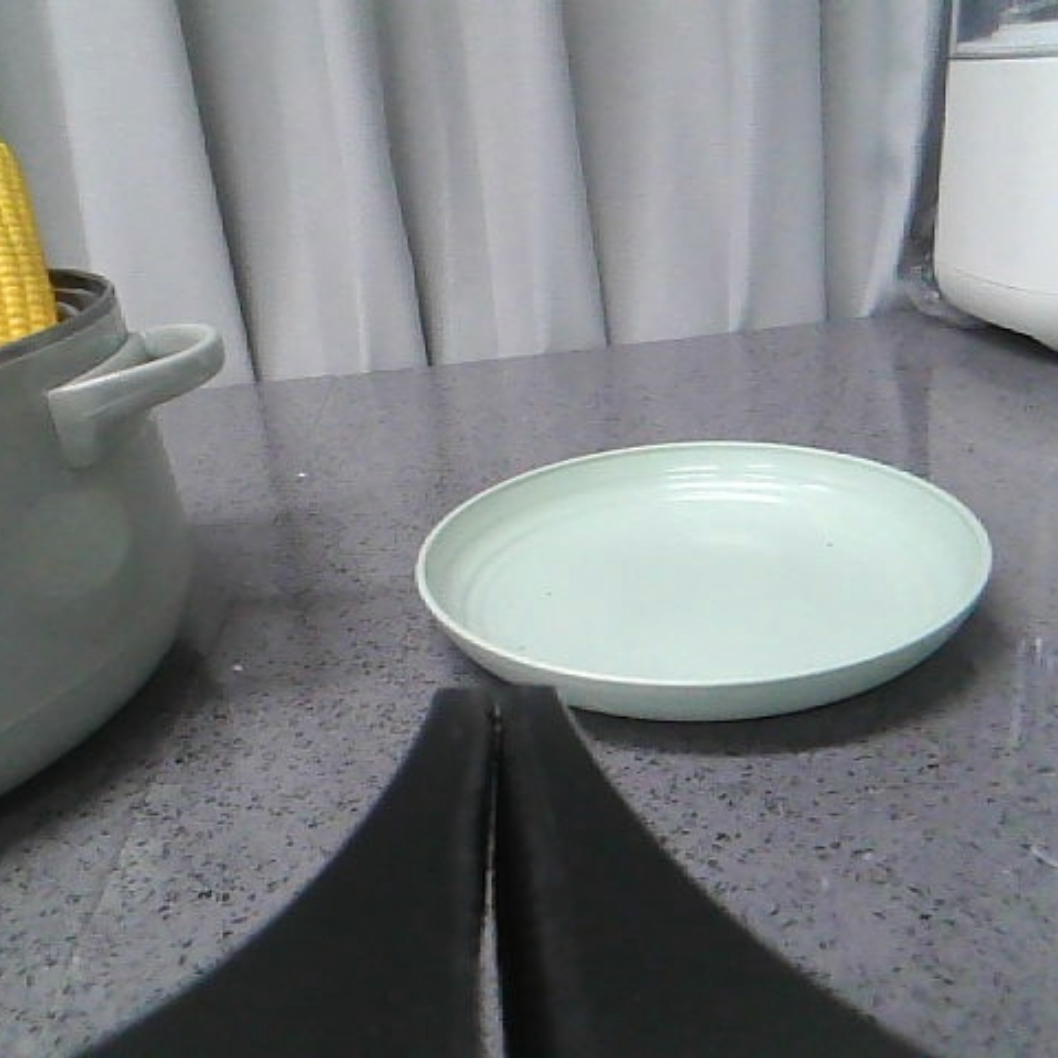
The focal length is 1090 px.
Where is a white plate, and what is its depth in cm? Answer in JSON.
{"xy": [710, 578], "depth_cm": 41.4}
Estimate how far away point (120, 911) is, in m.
0.290
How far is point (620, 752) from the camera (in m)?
0.328
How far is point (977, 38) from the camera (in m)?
0.684
